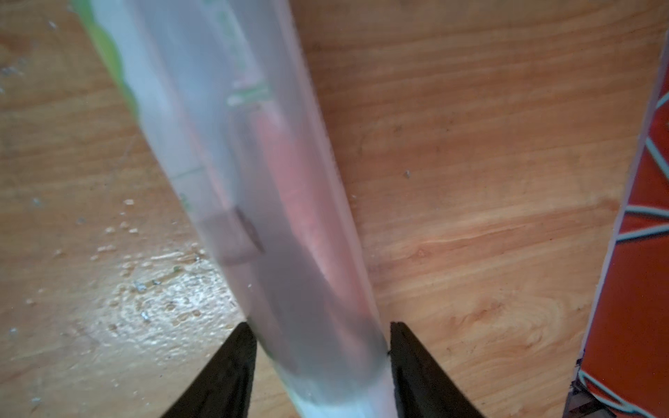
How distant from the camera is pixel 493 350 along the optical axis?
17.1cm

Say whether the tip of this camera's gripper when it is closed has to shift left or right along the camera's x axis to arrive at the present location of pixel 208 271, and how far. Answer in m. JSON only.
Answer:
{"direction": "left", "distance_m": 0.056}

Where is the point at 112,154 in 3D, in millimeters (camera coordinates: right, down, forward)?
(-80, -18, 87)

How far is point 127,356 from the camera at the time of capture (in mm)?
111

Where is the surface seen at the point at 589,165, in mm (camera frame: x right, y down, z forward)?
(157, -22, 140)

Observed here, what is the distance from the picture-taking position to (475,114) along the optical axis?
11.4cm

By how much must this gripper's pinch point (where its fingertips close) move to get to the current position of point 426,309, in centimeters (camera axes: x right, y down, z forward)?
(6.0, 0.9, 4.9)

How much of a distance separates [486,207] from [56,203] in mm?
196

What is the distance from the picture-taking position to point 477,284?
0.148 metres

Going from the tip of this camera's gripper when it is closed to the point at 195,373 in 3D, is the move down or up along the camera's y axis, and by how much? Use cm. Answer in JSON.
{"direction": "down", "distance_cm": 3.1}

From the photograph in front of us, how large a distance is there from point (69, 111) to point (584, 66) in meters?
0.227

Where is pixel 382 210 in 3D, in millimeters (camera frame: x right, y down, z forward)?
(27, 2, 118)

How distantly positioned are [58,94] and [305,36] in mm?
87

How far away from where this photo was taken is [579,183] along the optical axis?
14.2 cm

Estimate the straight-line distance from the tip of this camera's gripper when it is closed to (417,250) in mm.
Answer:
66

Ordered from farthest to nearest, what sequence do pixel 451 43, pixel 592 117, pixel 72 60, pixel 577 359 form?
pixel 577 359 > pixel 592 117 > pixel 451 43 > pixel 72 60

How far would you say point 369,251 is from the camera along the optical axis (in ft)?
0.406

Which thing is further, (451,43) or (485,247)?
(485,247)

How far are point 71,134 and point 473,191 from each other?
0.577ft

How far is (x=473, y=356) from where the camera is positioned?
167mm

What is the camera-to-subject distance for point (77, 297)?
0.099 metres

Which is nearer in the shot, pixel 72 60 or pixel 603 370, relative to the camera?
pixel 72 60

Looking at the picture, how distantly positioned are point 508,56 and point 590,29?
47mm

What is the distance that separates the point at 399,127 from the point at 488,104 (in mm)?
47

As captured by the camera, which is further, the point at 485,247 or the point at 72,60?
the point at 485,247

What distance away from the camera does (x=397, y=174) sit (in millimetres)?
114

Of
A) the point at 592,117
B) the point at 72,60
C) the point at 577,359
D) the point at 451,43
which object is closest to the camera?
the point at 72,60
